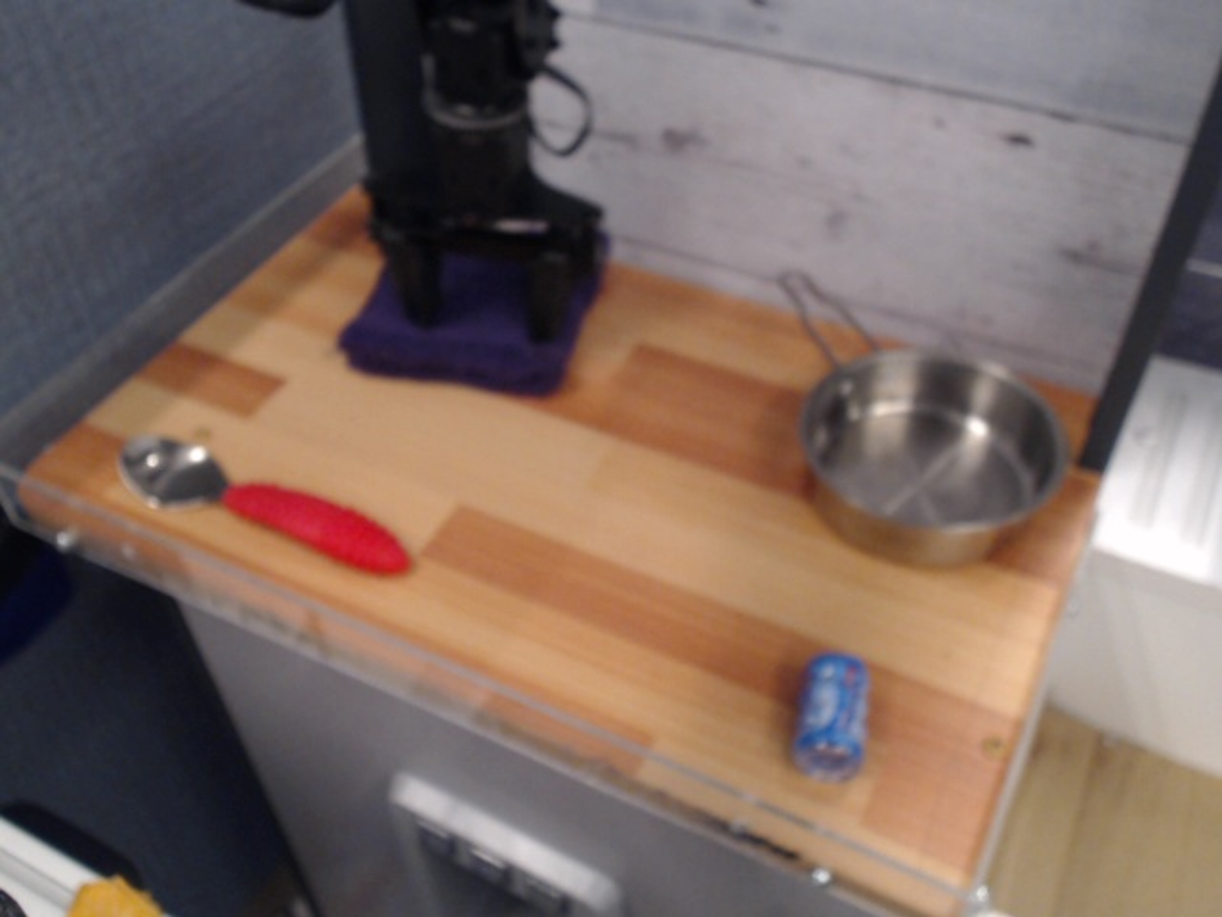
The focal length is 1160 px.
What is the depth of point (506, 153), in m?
0.454
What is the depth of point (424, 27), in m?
0.433
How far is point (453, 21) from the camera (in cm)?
41.9
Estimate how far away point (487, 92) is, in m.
0.435
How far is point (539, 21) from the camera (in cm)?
43.0
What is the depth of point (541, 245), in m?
0.489
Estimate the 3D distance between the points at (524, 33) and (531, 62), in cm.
1.6
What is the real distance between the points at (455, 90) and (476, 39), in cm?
2.4
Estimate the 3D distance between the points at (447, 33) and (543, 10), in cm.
3.7
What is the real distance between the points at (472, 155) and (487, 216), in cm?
2.7
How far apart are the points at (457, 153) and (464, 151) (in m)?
0.003
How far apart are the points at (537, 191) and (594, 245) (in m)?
0.032
